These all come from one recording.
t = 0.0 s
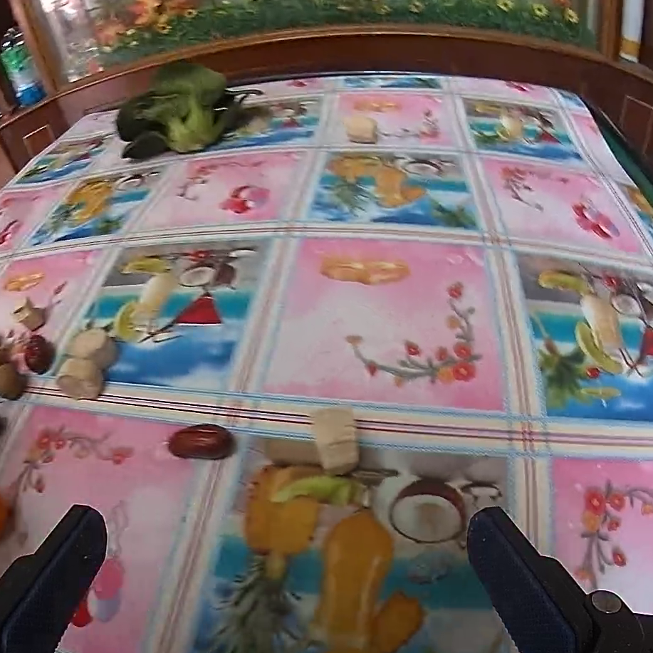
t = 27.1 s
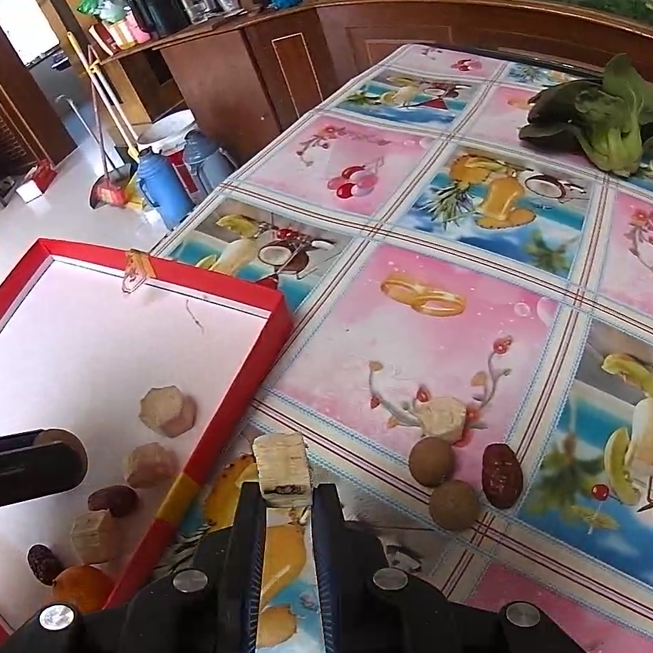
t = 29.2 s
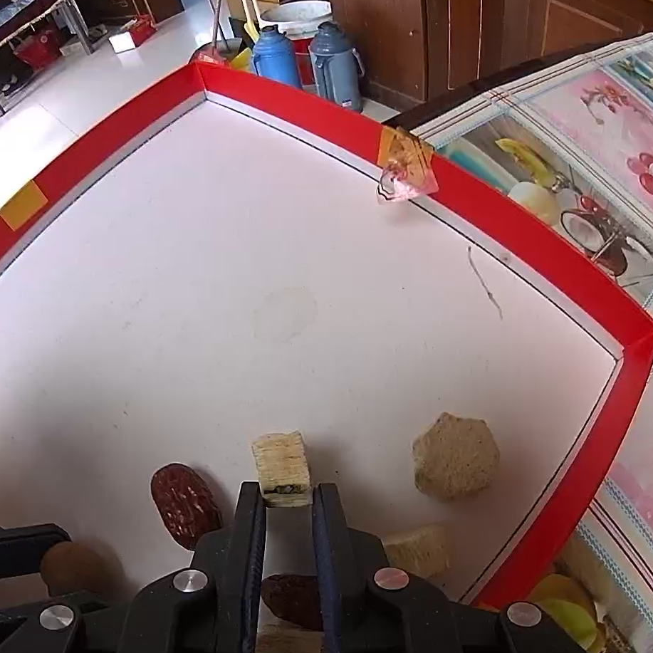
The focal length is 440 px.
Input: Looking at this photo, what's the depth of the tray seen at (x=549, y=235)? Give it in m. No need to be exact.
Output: 0.13
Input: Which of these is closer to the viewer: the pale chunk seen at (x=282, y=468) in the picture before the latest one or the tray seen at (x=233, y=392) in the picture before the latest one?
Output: pale chunk
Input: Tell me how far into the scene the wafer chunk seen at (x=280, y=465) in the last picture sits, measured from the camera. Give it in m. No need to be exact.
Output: 0.12
